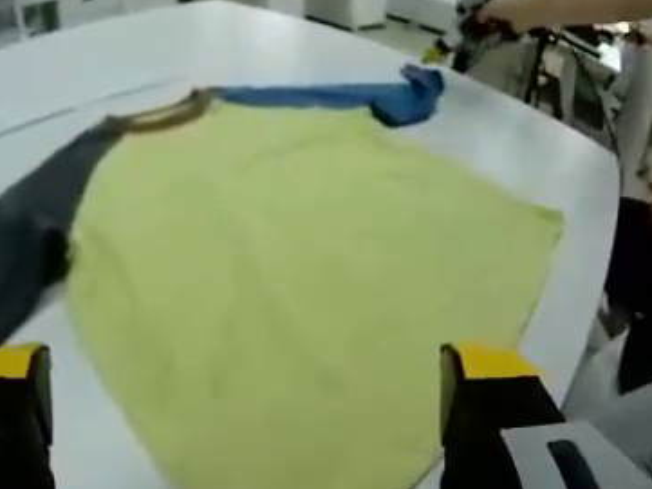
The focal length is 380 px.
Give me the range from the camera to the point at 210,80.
~47.9 centimetres

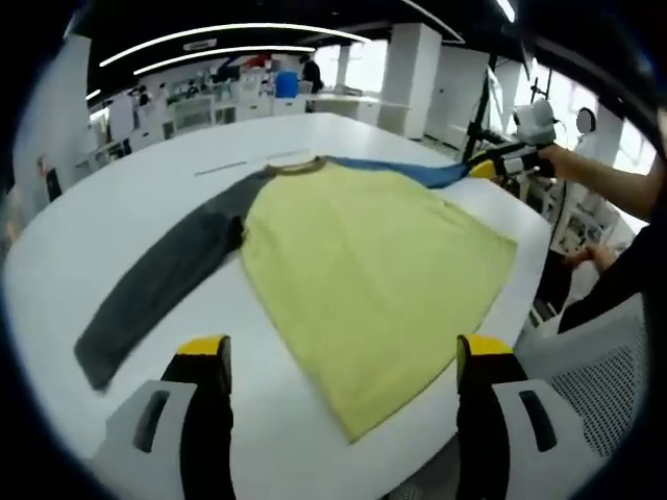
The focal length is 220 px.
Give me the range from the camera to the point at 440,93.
~373.5 centimetres

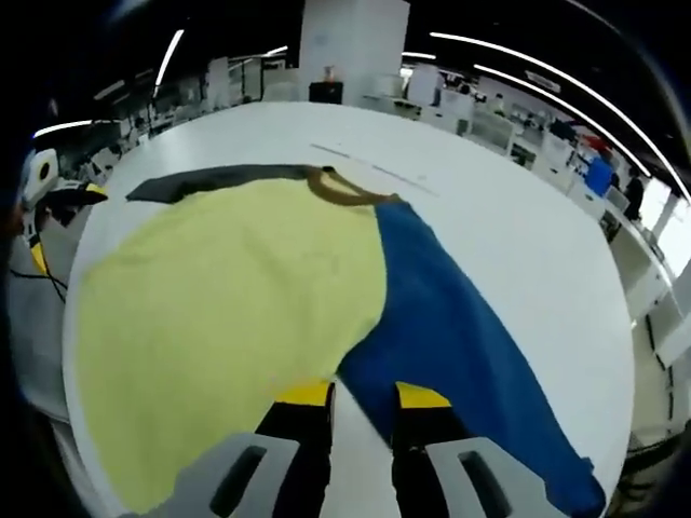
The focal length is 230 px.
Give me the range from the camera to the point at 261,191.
~26.5 centimetres

